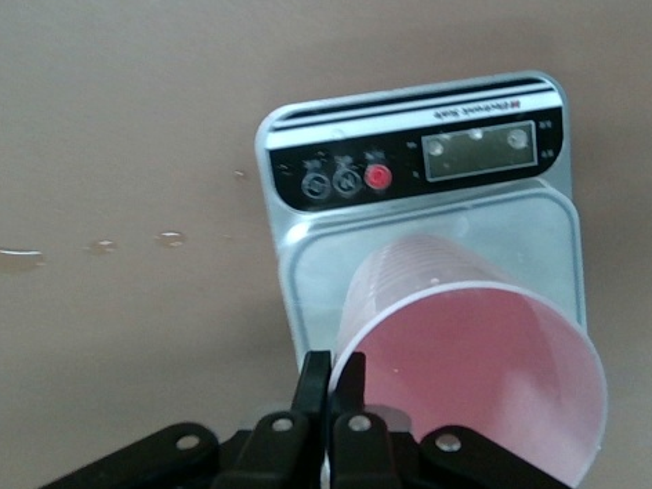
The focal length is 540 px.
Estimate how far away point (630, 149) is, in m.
0.29
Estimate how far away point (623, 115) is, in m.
0.28
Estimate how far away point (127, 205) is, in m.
0.27
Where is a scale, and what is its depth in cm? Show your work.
Pixel: (463, 162)
Opposite edges: (274, 236), (569, 197)
Apparent span = sqrt((569 - 274)^2 + (236 - 197)^2) = 298 px
Actual span: about 14.2 cm
Distance from the camera = focal length * actual span / apparent span = 540 * 14.2 / 298 = 25.7 cm
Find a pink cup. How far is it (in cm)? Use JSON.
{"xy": [466, 348], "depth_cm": 23.5}
